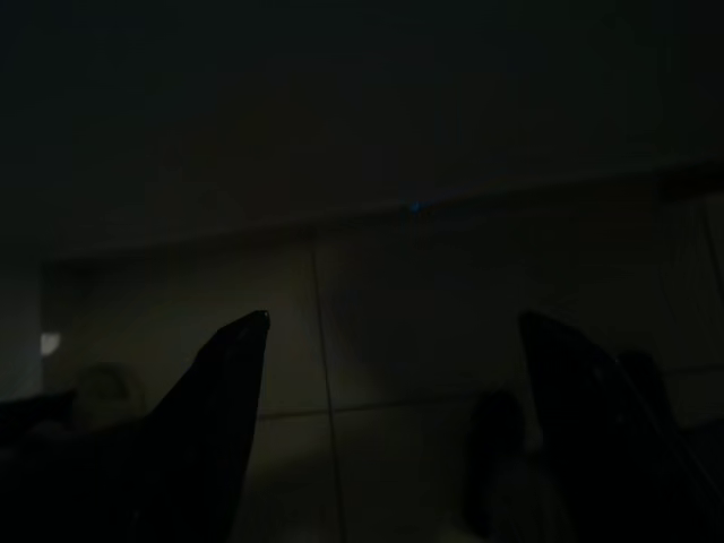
Point x=341, y=389 has a depth from the camera of 653 mm.
In the real scene, point x=350, y=473 and point x=353, y=508 are separated by 48 mm, point to point.
In camera coordinates, point x=337, y=465 has a depth of 643 mm.
Relative to the camera, point x=353, y=508 sits at a depth of 633 mm.
